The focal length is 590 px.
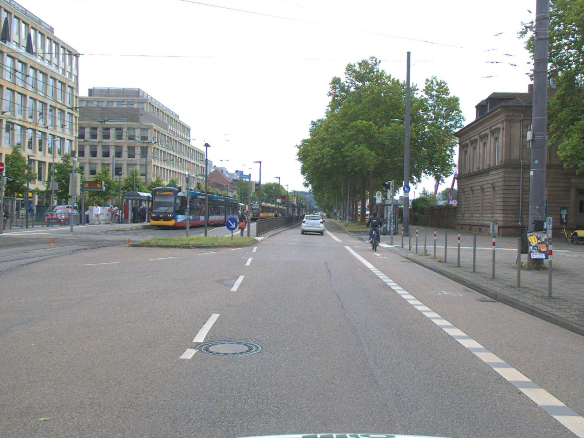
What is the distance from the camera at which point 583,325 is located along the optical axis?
8.74 m

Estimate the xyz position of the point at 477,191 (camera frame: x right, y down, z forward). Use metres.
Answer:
(16.94, -2.37, 53.01)

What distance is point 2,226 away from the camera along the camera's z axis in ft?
111

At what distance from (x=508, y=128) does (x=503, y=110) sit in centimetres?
140

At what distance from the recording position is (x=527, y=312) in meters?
10.7

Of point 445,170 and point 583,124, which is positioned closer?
point 583,124

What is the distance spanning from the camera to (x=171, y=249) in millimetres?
24147

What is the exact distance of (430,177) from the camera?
7172cm

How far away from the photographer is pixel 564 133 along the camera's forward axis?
40559 millimetres

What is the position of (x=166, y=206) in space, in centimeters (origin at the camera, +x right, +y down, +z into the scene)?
(-1045, -104, 4981)

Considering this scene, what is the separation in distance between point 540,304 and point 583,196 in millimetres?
40678

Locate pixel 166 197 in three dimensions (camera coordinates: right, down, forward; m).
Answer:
(-10.41, -1.71, 49.45)

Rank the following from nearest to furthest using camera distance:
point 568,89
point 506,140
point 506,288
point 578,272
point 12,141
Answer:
point 506,288
point 578,272
point 568,89
point 506,140
point 12,141

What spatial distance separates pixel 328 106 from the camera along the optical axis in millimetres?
73487

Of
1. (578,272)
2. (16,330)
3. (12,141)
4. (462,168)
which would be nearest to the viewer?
(16,330)

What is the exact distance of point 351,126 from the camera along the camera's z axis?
201ft

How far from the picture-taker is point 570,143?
36506 mm

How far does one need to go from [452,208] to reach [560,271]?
48.2m

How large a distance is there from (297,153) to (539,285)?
6015 centimetres

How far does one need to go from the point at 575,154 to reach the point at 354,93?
35526 mm

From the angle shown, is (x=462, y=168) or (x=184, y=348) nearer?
(x=184, y=348)

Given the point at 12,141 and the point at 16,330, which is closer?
the point at 16,330

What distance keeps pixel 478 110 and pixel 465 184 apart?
7028mm
